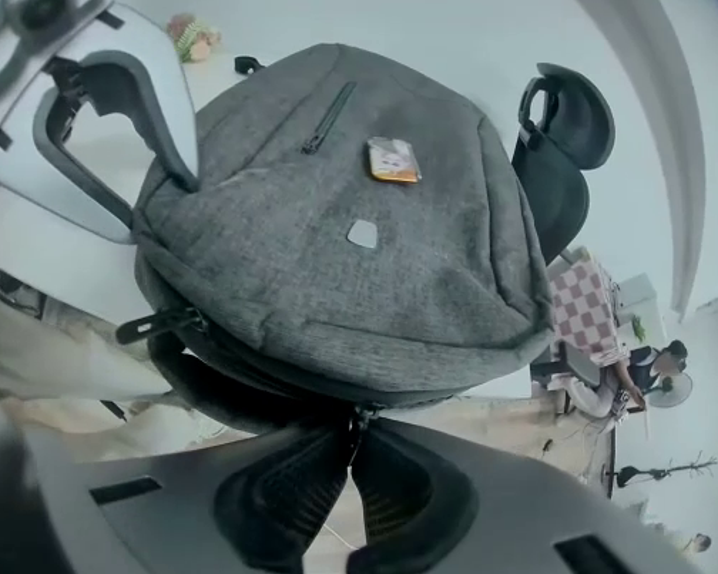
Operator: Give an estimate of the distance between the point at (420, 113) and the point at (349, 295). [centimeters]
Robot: 23.0 cm
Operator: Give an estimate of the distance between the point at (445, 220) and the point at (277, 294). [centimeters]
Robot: 13.8 cm
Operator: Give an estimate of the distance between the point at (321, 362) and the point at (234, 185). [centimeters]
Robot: 12.7 cm
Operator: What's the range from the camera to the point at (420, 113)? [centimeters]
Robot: 20.6 cm
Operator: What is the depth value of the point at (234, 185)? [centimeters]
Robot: 12.7 cm
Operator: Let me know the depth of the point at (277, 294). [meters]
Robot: 0.114 m
